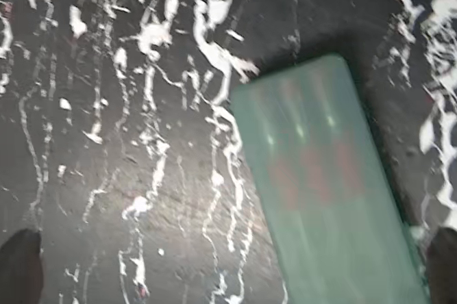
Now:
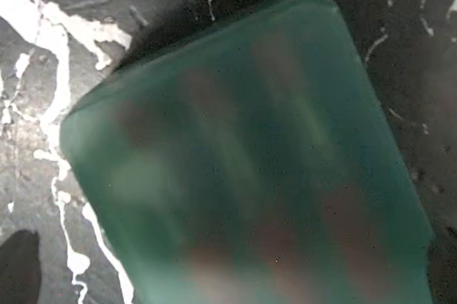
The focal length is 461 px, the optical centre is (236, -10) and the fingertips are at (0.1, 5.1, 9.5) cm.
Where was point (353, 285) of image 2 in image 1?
[344, 183]
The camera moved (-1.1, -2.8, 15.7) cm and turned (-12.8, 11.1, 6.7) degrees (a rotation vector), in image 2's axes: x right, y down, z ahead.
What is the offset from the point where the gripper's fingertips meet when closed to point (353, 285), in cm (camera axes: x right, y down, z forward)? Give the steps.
In image 1: (344, 183)
Lens distortion: small
Corrected for the turn = (344, 183) rotated by (12.8, -11.1, -6.7) degrees = (263, 60)
Parallax in y = 60 - 285 = -225 px
Pixels from centre = 60 - (-10) = 70 px
Depth = (focal length * move down - pixels from centre * move ahead) / parallax = (461 * (-2.8) - 70 * 15.7) / (-225) = (-1290.8 - 1099) / (-225) = -2389.8 / (-225) = 10.6 cm
Right of the camera: about 2.7 cm
Down from the camera: about 6.3 cm
From the fingertips = (right, down, depth) - fingertips = (2.7, 6.3, 10.6) - (0.1, 5.1, 9.5) = (2.6, 1.2, 1.1) cm
Between the fingers? maybe
